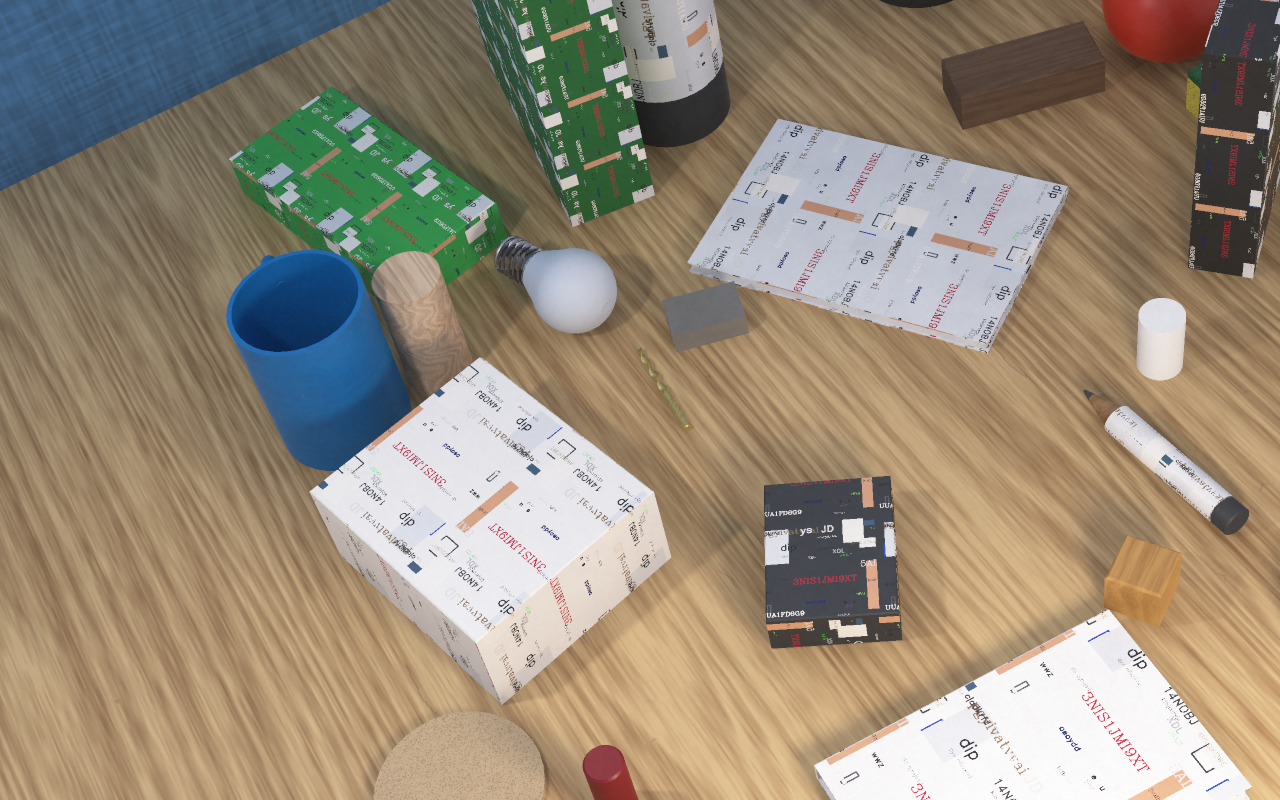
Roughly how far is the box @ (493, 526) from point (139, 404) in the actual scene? Around 0.306 m.
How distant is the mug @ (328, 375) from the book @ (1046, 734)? Around 0.439 m.
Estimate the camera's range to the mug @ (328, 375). Around 1.130 m.
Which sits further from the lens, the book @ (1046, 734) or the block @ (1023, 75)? The block.
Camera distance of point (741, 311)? Around 1.199 m.
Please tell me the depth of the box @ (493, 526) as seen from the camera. Around 1.068 m.
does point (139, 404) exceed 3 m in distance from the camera Nope.
